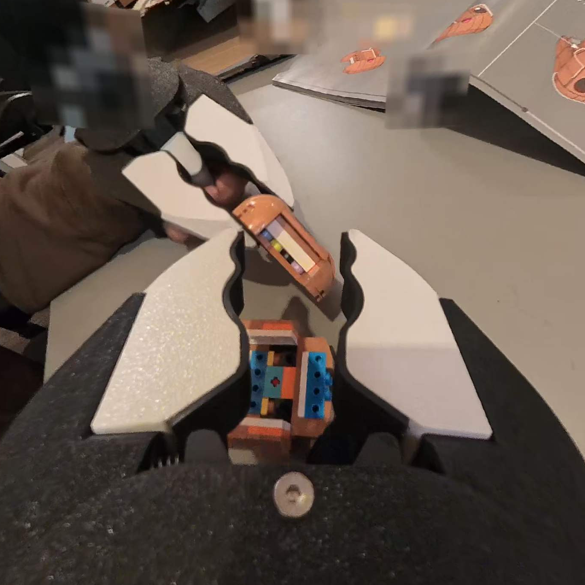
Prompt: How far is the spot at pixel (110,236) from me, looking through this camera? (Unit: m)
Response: Close to 0.323 m.

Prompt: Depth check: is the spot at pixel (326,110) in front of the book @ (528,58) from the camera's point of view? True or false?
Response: false

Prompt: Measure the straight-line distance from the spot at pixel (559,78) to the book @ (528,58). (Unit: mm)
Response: ~22 mm

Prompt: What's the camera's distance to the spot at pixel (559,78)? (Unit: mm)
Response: The spot at pixel (559,78) sits about 192 mm away.

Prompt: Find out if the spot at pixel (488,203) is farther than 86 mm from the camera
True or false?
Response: true

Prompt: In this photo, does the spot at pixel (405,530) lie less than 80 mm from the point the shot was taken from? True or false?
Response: true

